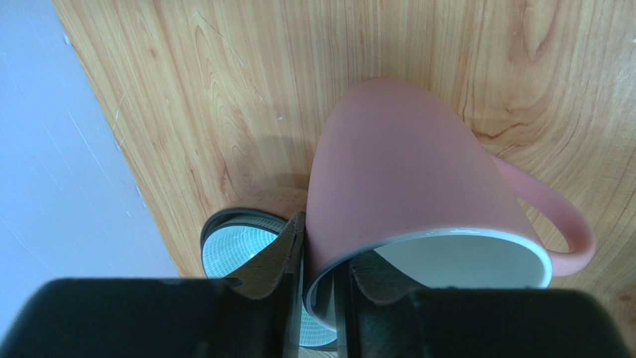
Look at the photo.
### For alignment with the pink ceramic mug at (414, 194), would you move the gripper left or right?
Right.

